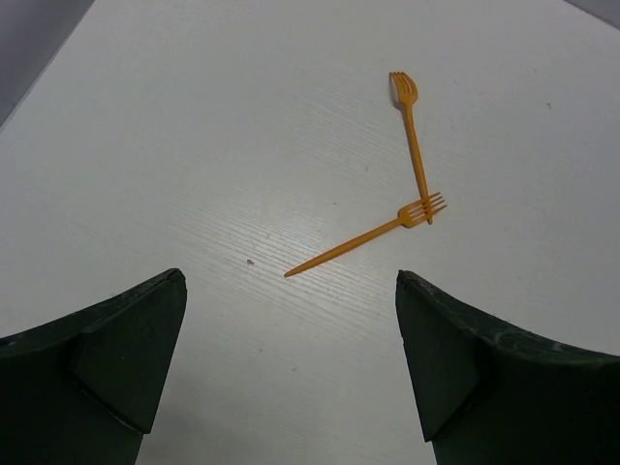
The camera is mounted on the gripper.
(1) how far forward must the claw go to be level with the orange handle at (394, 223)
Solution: 17 cm.
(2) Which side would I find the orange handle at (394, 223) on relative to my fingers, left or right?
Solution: Right.
